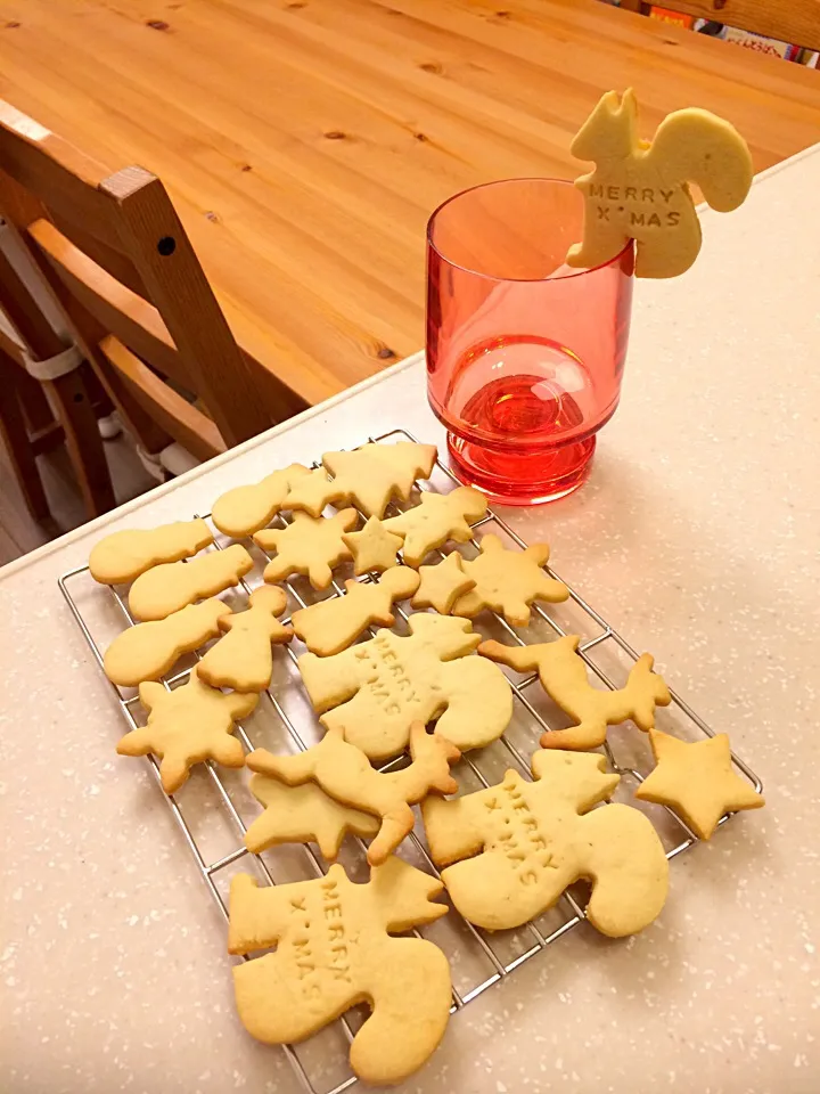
Out of the star-shaped cookie at <303, 817> and the red drinking glass, the one further from the camera is the red drinking glass.
Pixel <756, 854> lies at roughly 42.4 cm from the camera.
Of pixel <734, 508> and pixel <194, 906>, the lower depth value goes to pixel <194, 906>.
The red drinking glass at <521, 339> lies at a distance from the star-shaped cookie at <303, 817> of about 21.5 cm.
A straight line from pixel <734, 508> to pixel <613, 709> would be 12.0 cm long.
Pixel <613, 709> appears at a camera distance of 44.5 cm.
